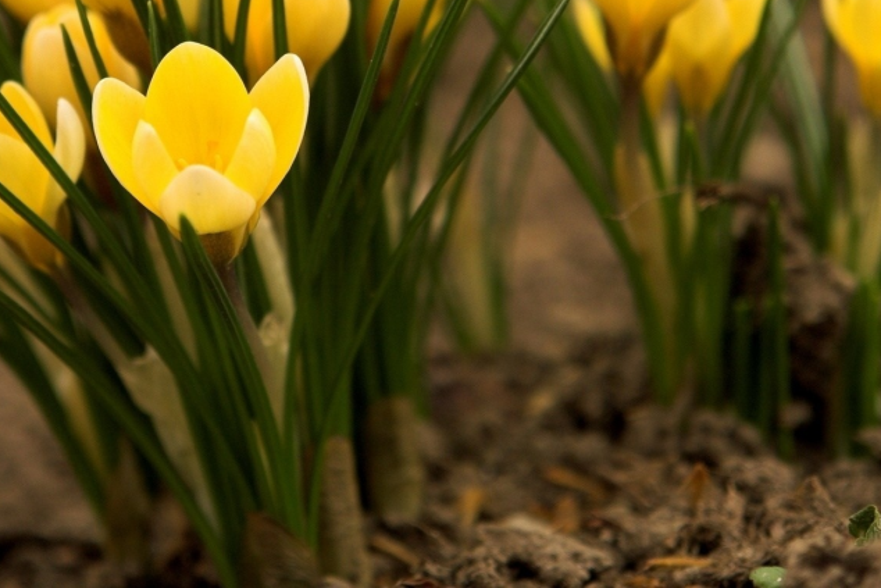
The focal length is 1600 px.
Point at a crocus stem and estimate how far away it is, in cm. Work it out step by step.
Position in the image: (249, 328)
Edges: (224, 266), (277, 413)
Span in pixels = √((277 − 224)² + (413 − 266)²) = 156 px
Actual span ≈ 3.3 cm
Depth = focal length × actual span / span in pixels = 1600 × 3.3 / 156 = 33.8 cm
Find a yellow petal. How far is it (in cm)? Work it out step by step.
Position in the image: (284, 111)
Edges: (266, 199), (285, 54)
Span in pixels = √((285 − 266)² + (199 − 54)²) = 146 px
Actual span ≈ 2.8 cm
Depth = focal length × actual span / span in pixels = 1600 × 2.8 / 146 = 30.7 cm
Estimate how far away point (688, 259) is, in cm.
41.7
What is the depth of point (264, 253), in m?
0.35
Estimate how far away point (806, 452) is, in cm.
43.5
